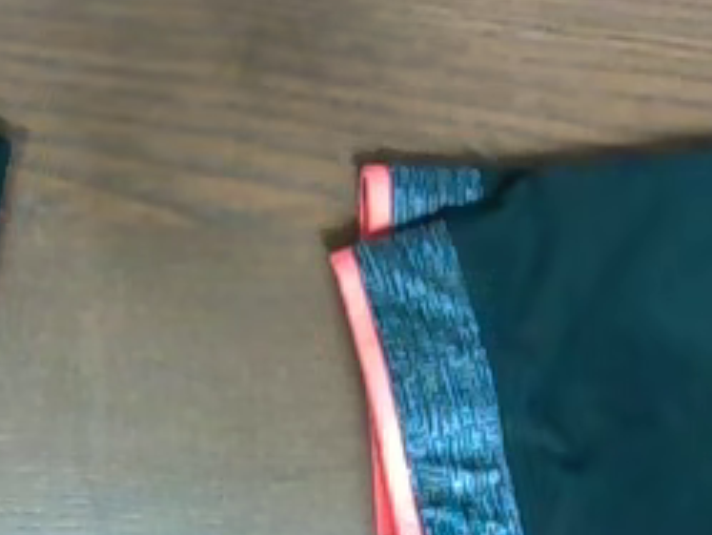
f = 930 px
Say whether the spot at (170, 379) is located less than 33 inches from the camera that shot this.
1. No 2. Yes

2

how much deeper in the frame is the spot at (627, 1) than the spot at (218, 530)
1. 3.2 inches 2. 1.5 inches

1

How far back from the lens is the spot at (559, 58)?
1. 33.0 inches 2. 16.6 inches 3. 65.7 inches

2

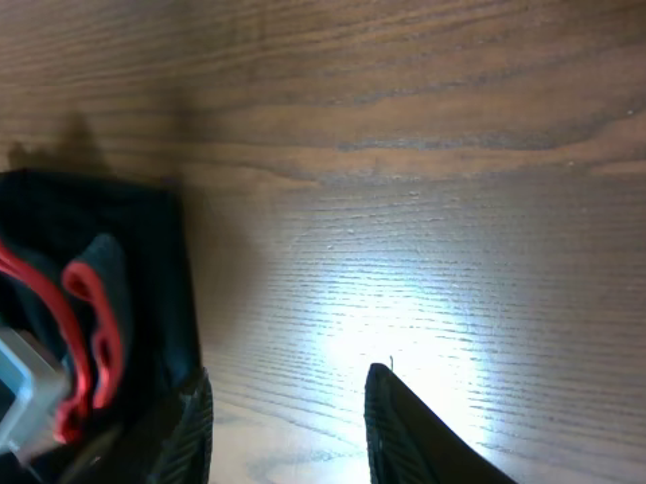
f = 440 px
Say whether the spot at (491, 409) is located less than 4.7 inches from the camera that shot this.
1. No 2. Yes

1

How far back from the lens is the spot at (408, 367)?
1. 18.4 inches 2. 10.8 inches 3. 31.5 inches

2

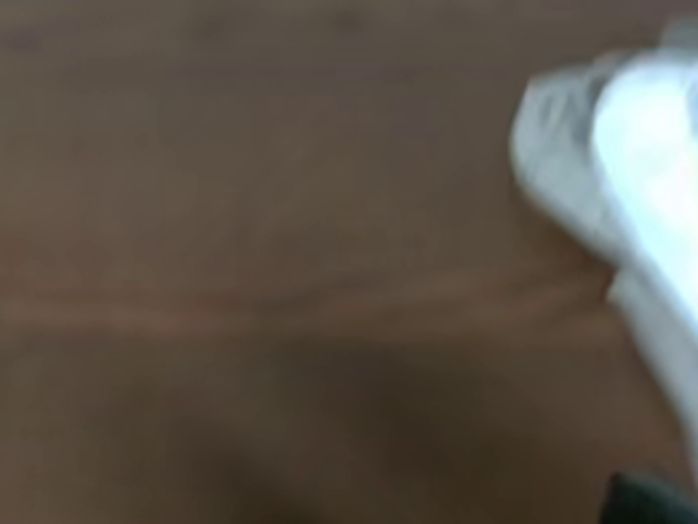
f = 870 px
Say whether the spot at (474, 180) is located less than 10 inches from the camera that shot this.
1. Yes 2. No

2

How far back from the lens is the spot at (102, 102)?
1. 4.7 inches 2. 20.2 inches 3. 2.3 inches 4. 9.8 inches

2

